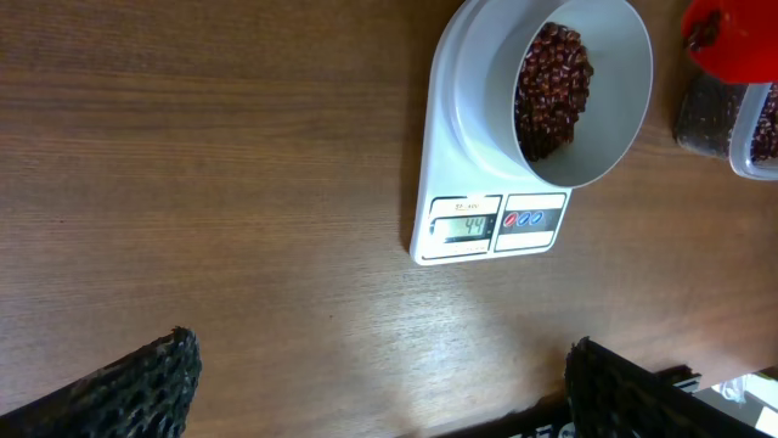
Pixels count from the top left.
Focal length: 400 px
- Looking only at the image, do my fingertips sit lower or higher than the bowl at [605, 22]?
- lower
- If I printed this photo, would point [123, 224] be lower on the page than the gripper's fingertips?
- no
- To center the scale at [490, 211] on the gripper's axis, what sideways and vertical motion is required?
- 0.085 metres to the right, 0.067 metres down
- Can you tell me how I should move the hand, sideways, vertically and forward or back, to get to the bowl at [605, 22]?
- 0.144 metres to the right, 0.075 metres up, 0.220 metres forward
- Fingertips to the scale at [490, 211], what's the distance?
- 0.254 metres
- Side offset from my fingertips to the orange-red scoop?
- 0.175 metres to the right
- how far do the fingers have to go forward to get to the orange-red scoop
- 0.141 metres
